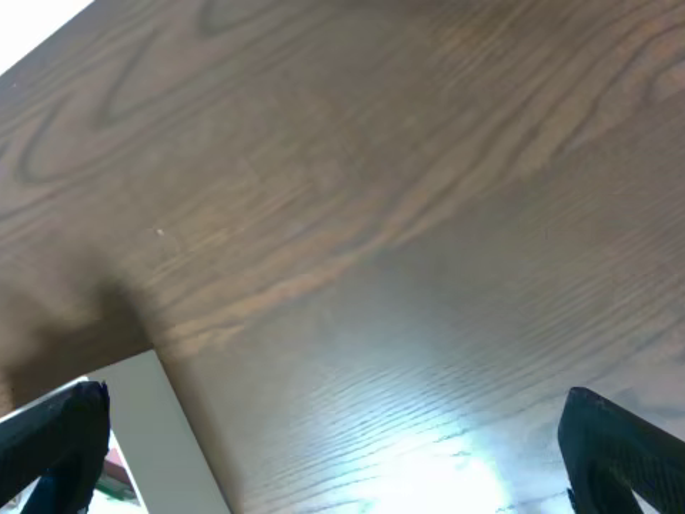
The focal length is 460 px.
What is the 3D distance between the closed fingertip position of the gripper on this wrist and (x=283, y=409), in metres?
0.337

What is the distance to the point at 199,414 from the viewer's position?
0.429m

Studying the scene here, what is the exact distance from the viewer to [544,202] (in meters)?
0.363

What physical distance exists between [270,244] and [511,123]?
22.3 centimetres

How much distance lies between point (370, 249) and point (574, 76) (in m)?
0.206

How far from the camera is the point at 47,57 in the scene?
452 millimetres

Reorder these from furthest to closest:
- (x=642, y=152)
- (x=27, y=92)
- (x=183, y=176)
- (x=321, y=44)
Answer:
(x=27, y=92), (x=183, y=176), (x=321, y=44), (x=642, y=152)

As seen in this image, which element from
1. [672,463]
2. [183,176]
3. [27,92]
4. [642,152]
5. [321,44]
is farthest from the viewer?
[27,92]

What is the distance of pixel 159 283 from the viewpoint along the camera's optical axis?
0.433 m

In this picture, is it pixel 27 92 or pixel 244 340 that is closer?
pixel 244 340

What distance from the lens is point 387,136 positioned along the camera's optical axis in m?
0.386

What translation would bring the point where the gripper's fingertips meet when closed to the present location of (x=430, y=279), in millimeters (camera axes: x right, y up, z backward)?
(74, 16, -288)

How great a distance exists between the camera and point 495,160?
37.0 cm

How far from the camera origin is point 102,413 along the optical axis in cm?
9.5

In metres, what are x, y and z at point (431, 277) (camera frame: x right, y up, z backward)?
(0.073, -0.017, -0.383)

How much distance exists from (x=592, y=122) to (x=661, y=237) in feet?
0.329

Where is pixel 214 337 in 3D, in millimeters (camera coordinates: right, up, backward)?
(-118, -74, -424)

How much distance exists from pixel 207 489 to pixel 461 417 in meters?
0.234

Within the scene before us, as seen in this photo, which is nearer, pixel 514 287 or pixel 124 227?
pixel 514 287

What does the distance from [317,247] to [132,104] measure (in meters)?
0.228

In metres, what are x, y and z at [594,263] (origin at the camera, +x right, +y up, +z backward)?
(0.193, -0.005, -0.358)

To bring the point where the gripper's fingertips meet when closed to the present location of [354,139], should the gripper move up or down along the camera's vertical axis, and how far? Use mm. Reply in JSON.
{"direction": "up", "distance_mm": 134}

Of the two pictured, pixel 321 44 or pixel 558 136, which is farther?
pixel 321 44

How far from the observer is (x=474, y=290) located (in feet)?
1.234

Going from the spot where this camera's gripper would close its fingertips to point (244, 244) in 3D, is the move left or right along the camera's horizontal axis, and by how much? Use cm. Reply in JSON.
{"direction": "left", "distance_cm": 8.5}

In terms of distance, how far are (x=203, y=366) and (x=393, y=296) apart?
188mm

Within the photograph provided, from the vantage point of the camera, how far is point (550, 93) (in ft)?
1.181
